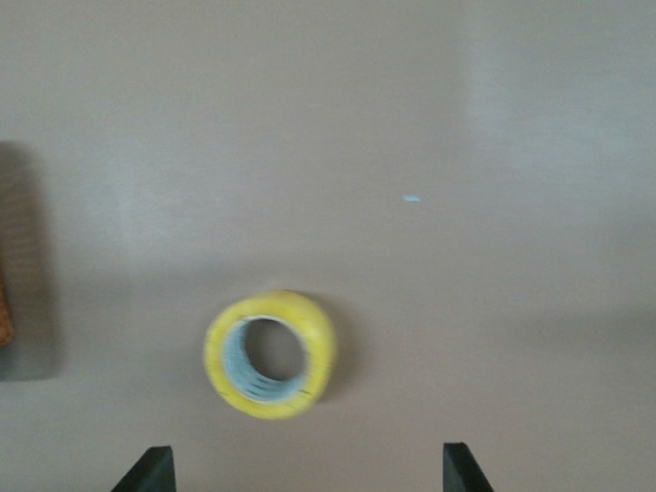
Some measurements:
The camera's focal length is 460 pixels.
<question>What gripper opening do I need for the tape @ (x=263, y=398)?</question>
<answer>11.5 centimetres</answer>
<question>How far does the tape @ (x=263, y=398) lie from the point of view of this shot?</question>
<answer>39.9 centimetres</answer>
